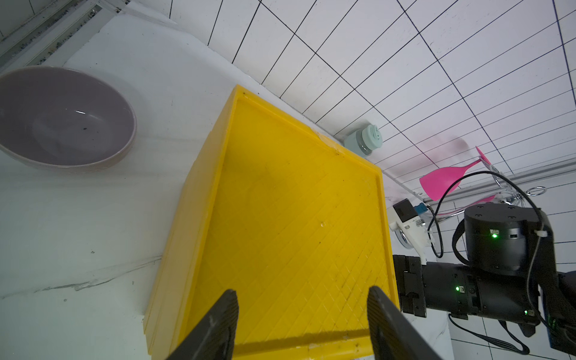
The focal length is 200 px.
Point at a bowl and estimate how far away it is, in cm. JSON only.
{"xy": [67, 119], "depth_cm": 25.3}
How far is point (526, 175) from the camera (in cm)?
69.4
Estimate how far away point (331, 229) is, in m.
0.187
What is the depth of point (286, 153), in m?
0.180
